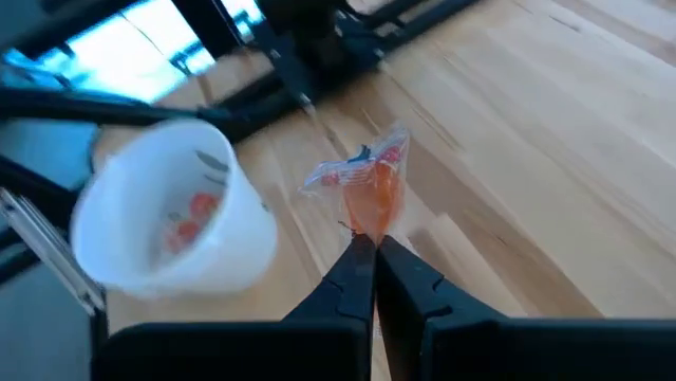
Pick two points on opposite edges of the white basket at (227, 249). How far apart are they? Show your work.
Real size ≈ 13.3 cm
Opposite edges: (89, 274), (246, 178)
Apparent size = sqrt((246 - 89)^2 + (274 - 178)^2) = 184 px
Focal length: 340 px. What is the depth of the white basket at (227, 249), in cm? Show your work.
Depth = focal length * real size / apparent size = 340 * 13.3 / 184 = 24.6 cm
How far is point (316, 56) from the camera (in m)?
0.407
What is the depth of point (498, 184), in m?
0.324
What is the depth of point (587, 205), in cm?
29.4
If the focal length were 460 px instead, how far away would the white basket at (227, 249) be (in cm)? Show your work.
Depth = focal length * real size / apparent size = 460 * 13.3 / 184 = 33.2 cm
